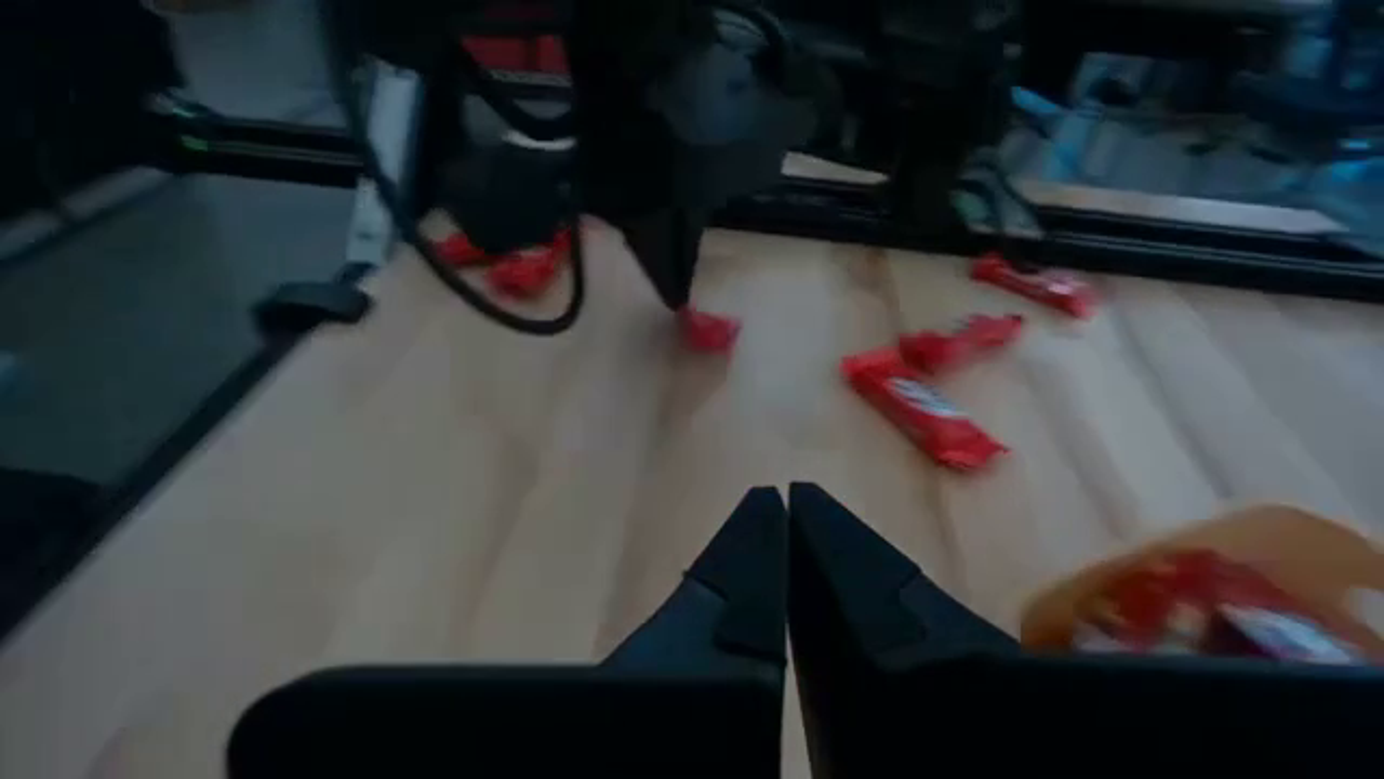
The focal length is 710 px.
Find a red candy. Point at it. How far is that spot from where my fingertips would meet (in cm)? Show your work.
Where the fingertips would meet: pixel (766, 513), depth ≈ 10.9 cm
Red candy: pixel (948, 436), depth ≈ 33.8 cm
Ahead = object depth - fingertip depth = 33.8 - 10.9 = 22.9 cm
Right of the fingertips ≈ 10.9 cm
Down from the fingertips ≈ 0.2 cm
Total distance = sqrt(ahead^2 + right^2 + down^2) = sqrt(22.9^2 + 10.9^2 + 0.2^2) = 25.4 cm
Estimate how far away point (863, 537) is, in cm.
8.5
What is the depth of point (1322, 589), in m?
0.234
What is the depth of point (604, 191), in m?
0.292
